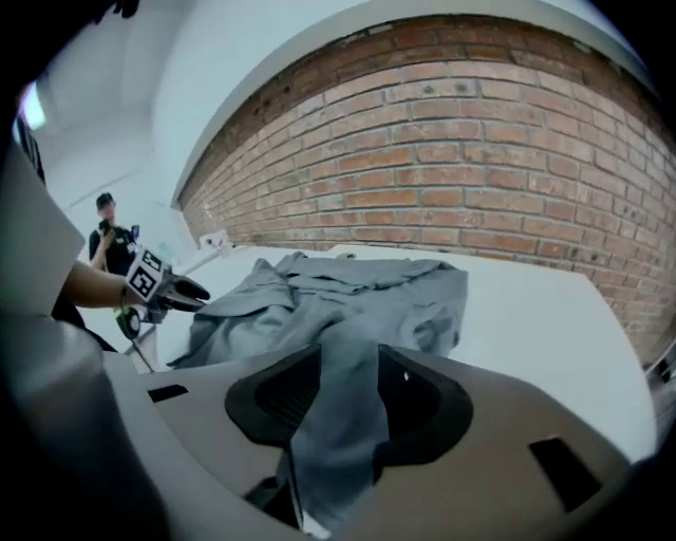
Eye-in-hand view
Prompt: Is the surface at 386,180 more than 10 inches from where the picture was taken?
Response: yes

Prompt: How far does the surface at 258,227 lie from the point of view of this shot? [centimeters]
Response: Around 84.2 centimeters.

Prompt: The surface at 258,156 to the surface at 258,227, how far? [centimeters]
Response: approx 39.0 centimeters

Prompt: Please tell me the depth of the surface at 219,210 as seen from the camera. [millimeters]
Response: It's roughly 994 millimeters from the lens.

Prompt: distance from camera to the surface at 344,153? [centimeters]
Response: The surface at 344,153 sits about 43.4 centimeters away.

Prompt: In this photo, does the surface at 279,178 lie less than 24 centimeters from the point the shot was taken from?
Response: no

